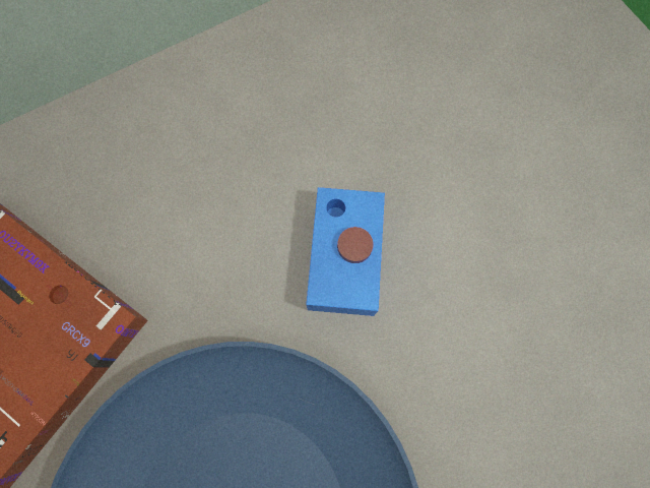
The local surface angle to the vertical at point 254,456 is 90°.
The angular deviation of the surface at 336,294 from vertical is 90°.
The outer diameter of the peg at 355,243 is 2.5 cm.
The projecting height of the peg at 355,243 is 0.7 cm.
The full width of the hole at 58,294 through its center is 1.3 cm.
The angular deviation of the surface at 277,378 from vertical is 62°.
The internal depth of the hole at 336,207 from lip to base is 1.8 cm.
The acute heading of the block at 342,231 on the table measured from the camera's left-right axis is 85°.
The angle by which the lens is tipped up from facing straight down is 16°.
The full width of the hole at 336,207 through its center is 1.4 cm.
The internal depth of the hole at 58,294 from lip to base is 0.4 cm.
